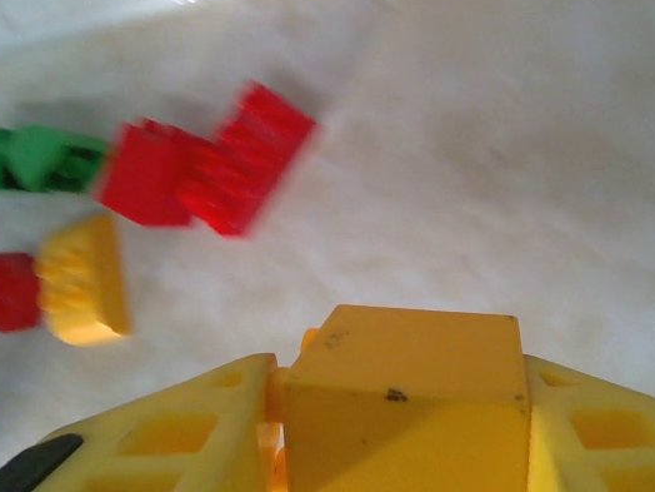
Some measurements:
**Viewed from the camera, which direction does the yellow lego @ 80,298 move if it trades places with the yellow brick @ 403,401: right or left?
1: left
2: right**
2

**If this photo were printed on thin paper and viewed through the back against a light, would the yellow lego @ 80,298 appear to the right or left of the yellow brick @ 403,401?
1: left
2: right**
2

